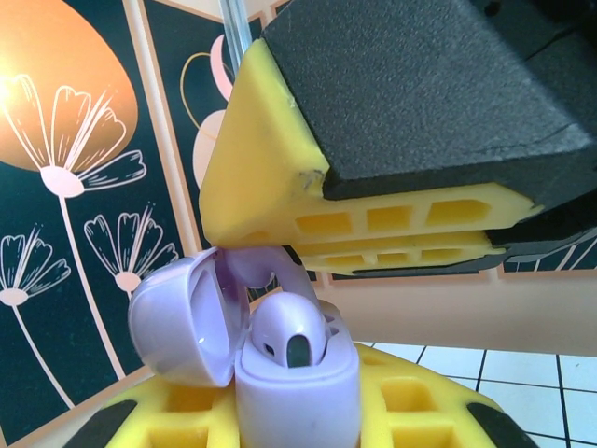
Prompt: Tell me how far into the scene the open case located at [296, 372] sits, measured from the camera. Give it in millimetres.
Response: I'd estimate 59 millimeters.

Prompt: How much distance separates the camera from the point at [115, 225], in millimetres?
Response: Roughly 563 millimeters from the viewpoint.

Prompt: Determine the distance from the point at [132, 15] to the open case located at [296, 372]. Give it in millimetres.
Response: That's roughly 747 millimeters.

